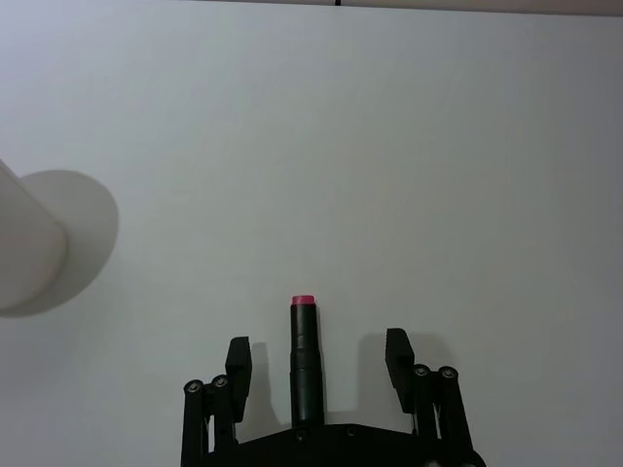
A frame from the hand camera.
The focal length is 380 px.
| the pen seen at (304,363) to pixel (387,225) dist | 10.0 centimetres |
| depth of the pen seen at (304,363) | 19.2 centimetres |
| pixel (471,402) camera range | 20.2 centimetres |
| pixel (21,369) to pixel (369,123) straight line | 25.8 centimetres |
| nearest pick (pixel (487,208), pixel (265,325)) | pixel (265,325) |
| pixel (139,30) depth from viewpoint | 31.0 centimetres |
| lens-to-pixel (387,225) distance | 24.1 centimetres |
